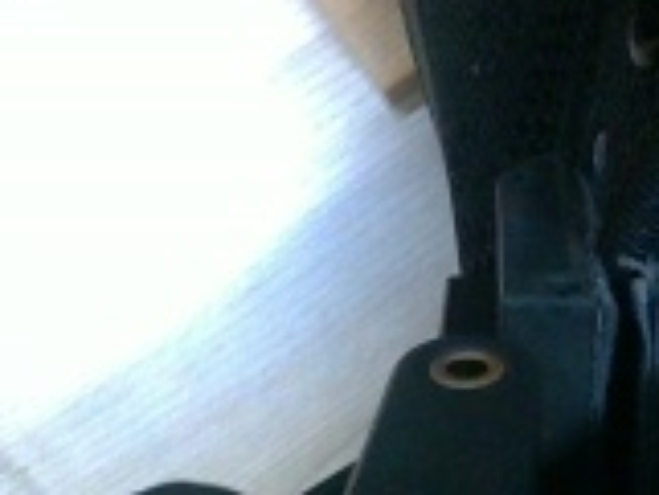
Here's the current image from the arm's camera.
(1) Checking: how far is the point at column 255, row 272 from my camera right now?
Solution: 0.195 m.
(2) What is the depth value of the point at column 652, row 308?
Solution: 0.078 m.
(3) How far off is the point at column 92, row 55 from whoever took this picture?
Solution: 0.210 m.
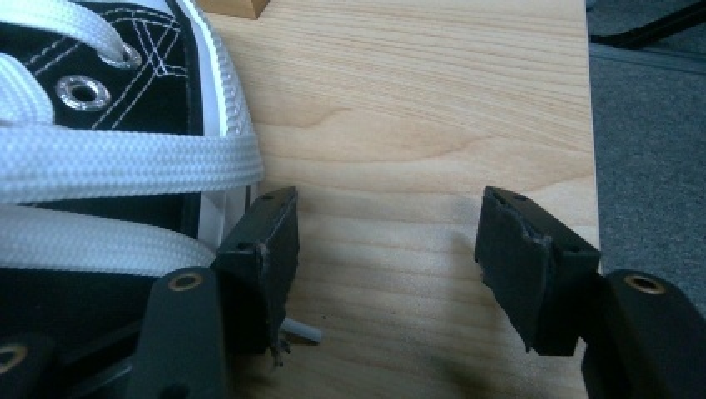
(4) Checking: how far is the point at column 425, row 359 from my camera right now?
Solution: 0.096 m.
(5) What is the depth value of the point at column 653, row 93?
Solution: 0.917 m.
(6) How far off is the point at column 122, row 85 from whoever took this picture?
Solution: 0.089 m.
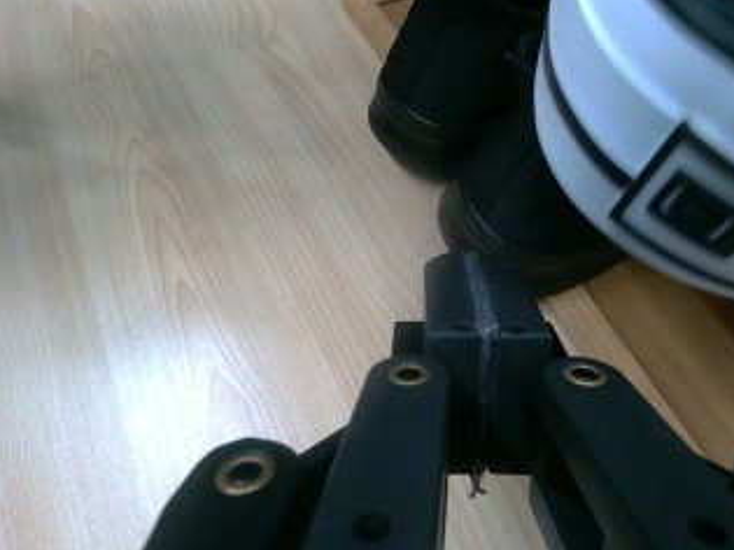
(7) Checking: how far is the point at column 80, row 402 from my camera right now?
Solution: 0.270 m.
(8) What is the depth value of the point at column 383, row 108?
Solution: 0.288 m.
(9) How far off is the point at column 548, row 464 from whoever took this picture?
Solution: 0.076 m.
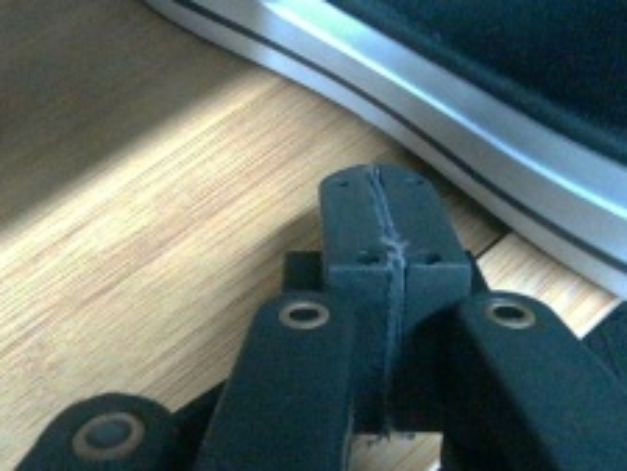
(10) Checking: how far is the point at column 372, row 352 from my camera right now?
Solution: 0.082 m.
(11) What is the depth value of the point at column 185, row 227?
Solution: 0.124 m.
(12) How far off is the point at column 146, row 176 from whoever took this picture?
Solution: 0.132 m.
